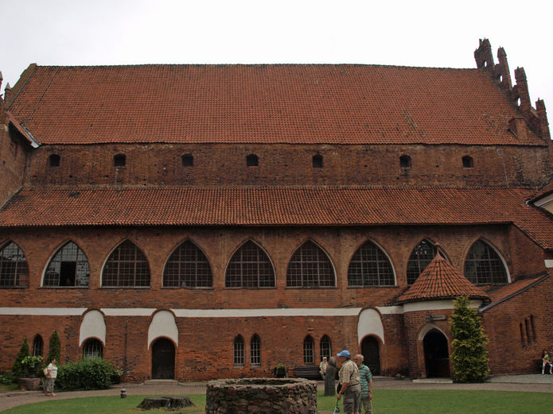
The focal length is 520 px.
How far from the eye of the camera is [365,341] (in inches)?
907

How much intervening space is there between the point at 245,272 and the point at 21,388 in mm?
9969

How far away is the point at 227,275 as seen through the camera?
23.2 metres

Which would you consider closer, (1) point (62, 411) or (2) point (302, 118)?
(1) point (62, 411)

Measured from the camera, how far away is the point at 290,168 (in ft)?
87.9

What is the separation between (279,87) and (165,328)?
16.4 m

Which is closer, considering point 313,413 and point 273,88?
point 313,413

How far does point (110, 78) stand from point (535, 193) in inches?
968

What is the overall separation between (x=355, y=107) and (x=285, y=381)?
67.7ft

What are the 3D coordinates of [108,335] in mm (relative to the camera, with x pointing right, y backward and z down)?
(-7122, -21903, 5466)

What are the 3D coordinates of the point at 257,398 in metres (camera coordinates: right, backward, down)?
(-0.37, -10.08, 3.72)

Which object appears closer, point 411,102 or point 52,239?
point 52,239

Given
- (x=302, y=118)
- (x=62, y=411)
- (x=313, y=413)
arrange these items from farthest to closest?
1. (x=302, y=118)
2. (x=62, y=411)
3. (x=313, y=413)

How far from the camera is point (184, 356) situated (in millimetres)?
21912

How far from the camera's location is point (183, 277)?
2311cm

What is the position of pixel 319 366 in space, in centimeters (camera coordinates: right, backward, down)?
(181, -2209, 676)

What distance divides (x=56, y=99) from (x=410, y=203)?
67.0 ft

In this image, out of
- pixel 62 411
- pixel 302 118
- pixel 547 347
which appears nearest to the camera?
pixel 62 411

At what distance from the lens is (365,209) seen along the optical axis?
80.2 feet

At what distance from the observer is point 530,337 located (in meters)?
21.2

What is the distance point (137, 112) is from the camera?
28.9 metres

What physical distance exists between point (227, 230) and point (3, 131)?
11740 mm

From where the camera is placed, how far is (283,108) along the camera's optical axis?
2987 cm
